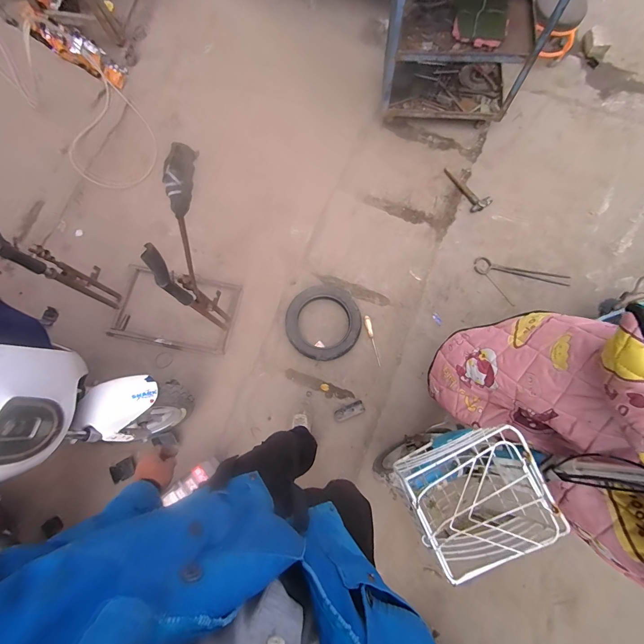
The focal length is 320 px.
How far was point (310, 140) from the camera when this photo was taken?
1.92m

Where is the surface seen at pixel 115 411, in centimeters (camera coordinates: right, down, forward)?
(-69.9, 30.2, 108.9)

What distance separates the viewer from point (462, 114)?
182.9cm

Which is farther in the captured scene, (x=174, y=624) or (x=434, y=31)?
(x=434, y=31)

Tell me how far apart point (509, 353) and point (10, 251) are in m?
1.49

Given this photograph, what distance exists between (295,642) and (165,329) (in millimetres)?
1572

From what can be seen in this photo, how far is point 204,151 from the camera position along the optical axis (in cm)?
184.6

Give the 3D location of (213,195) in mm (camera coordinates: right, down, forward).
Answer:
(-602, -705, 1785)

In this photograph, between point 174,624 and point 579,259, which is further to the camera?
point 579,259

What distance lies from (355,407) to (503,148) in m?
1.71

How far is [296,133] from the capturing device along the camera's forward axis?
6.367 ft

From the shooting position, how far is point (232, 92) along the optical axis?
200.2cm

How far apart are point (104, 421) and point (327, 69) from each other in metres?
2.49

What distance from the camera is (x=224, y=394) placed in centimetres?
152.4

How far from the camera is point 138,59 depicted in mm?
1949

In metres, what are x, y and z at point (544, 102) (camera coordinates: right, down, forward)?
(1.322, -1.309, 1.913)

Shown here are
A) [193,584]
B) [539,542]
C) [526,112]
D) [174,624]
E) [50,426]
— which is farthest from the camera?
[526,112]

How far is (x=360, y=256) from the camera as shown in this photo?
170.8cm

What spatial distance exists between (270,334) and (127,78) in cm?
180.5

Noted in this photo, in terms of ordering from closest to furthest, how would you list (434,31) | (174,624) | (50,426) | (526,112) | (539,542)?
(174,624) → (539,542) → (50,426) → (434,31) → (526,112)

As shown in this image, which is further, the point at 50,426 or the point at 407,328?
the point at 407,328

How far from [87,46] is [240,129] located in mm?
1044

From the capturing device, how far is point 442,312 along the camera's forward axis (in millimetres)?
1631
